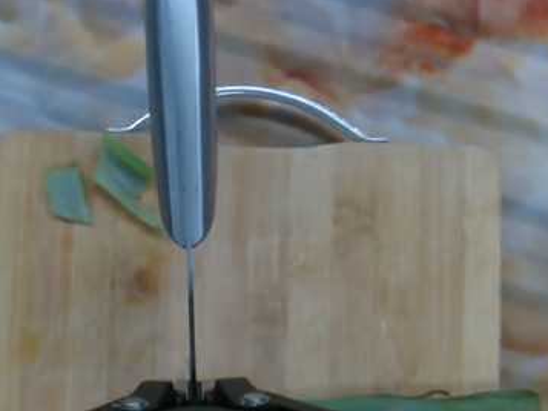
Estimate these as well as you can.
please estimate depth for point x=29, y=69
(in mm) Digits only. 330
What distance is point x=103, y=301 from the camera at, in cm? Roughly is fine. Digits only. 31
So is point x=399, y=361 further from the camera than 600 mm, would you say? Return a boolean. False
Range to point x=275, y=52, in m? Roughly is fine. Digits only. 0.34
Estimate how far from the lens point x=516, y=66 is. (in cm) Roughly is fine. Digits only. 36
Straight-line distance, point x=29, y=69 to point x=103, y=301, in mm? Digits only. 119
